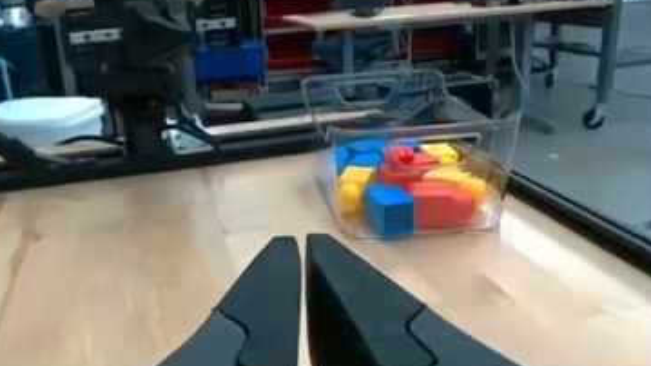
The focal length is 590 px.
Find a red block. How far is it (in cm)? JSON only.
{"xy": [446, 205], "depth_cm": 53.4}
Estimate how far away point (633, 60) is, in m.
3.420
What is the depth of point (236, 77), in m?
3.366
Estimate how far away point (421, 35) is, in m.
3.773
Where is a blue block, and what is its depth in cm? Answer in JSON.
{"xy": [390, 207], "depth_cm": 52.5}
